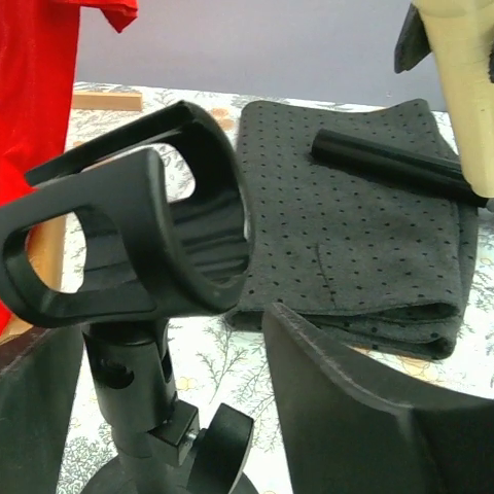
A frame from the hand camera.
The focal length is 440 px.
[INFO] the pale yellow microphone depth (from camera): 0.18 m.
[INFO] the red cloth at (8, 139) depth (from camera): 0.39 m.
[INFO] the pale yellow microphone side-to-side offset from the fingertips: Right: 0.12 m.
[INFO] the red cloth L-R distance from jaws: Left: 0.15 m.
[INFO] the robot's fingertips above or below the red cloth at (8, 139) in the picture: Below.
